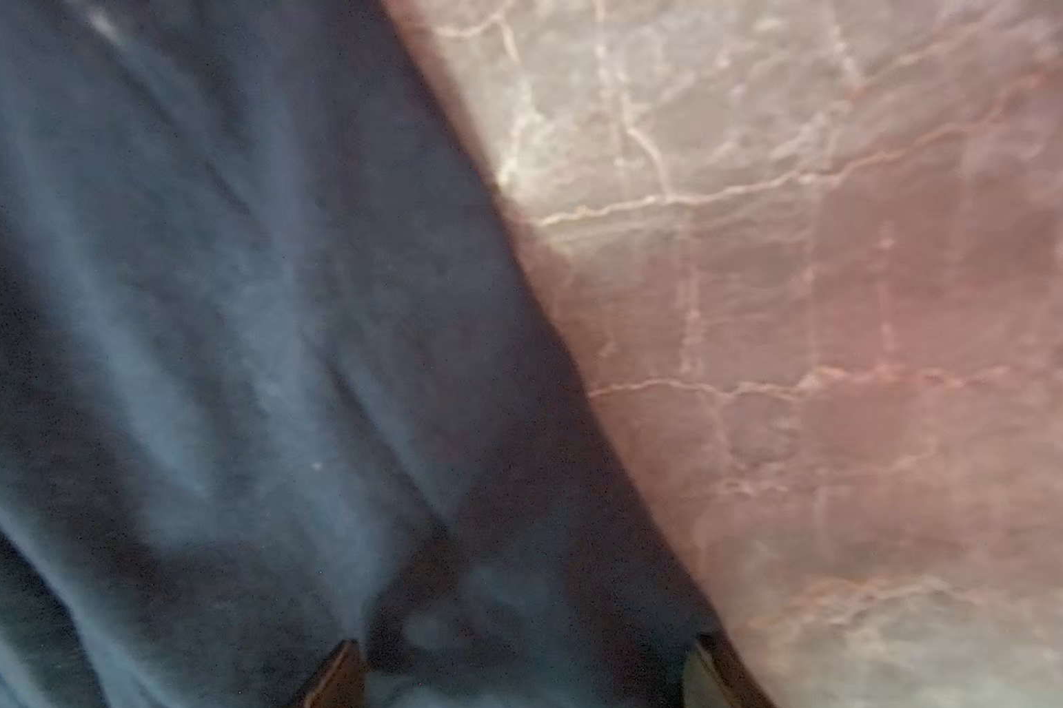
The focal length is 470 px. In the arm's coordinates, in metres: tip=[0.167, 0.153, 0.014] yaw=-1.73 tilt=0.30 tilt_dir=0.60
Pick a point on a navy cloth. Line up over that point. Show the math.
Navy cloth: pixel (232, 434)
Going straight down, the gripper lands at: (510, 669)
Error right in the picture: about -0.051 m
Error up in the picture: about 0.047 m
Picture right, in the arm's axes = (cos(yaw), sin(yaw)) = (cos(-1.73), sin(-1.73)) = (-0.159, -0.987)
Picture up, in the arm's axes = (-sin(yaw), cos(yaw)) = (0.987, -0.159)
Move = error right * picture right + error up * picture up = -0.051 * (-0.159, -0.987) + 0.047 * (0.987, -0.159) = (0.054, 0.043) m
Target = tip + move = (0.167, 0.153) + (0.054, 0.043) = (0.221, 0.196) m
Length of the move = sqrt(0.054^2 + 0.043^2) = 0.069 m
Lined up to begin with (within 0.02 m)? 0.069 >= 0.02, so no
